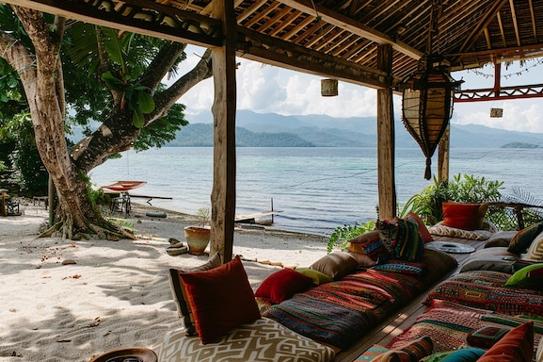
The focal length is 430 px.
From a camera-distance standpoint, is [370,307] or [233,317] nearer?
[233,317]

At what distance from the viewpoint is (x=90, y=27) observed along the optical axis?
300 inches

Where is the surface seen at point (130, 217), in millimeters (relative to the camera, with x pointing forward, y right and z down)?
(12584, -4076, 1049)

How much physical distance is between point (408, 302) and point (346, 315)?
843 millimetres

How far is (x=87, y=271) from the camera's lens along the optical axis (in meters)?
5.77

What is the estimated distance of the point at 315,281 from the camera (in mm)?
3679

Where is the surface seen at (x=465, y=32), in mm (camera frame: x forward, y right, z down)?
(8237, 3693, -2821)

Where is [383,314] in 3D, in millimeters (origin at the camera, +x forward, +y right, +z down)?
(3114, 808, 960)

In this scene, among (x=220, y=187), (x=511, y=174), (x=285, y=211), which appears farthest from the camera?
(x=511, y=174)

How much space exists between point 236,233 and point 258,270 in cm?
499

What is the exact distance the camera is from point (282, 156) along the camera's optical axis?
2613 inches

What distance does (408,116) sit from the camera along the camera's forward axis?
3.66 meters

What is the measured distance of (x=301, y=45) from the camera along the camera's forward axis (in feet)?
16.3

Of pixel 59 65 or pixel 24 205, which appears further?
pixel 24 205

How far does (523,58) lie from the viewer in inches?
339

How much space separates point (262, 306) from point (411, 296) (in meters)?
1.25

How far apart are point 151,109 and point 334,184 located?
91.3ft

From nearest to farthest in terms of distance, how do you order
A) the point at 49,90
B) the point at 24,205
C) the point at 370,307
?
the point at 370,307, the point at 49,90, the point at 24,205

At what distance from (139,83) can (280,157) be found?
2156 inches

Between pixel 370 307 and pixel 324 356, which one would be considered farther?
pixel 370 307

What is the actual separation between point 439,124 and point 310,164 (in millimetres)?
48659

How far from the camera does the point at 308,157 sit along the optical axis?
6162 cm

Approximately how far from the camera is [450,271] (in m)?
4.24
